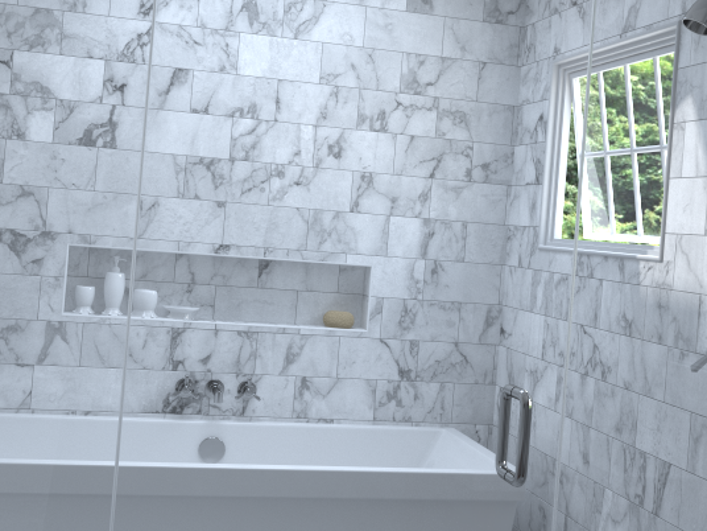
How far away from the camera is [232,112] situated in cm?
664

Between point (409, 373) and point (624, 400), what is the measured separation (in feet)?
4.06

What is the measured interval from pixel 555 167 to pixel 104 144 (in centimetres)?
252

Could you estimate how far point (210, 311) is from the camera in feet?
20.5

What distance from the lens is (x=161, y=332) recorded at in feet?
20.0

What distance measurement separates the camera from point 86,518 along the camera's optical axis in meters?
5.05

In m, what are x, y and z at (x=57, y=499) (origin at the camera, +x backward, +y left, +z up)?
(-5.08, 1.25, -0.99)

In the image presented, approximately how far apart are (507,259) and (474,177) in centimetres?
53

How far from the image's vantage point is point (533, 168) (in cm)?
669

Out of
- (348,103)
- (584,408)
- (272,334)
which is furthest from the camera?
(348,103)

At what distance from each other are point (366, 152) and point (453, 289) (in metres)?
0.94

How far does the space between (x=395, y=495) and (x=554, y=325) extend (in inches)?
54.7

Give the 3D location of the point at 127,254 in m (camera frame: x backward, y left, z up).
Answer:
(-6.34, 1.20, 0.06)

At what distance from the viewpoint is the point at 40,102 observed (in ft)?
21.5

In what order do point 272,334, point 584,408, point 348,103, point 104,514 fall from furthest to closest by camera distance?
point 348,103 > point 272,334 > point 584,408 > point 104,514

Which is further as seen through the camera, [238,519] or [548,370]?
[548,370]

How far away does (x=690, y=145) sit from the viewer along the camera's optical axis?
591 cm

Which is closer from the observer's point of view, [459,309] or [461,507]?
[461,507]

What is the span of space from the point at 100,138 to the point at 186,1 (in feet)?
3.32

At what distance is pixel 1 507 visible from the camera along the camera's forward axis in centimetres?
508

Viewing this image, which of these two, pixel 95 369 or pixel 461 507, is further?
pixel 95 369

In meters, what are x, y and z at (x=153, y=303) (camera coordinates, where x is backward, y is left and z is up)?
(-6.16, 1.03, -0.19)

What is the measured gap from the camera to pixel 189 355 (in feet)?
19.9
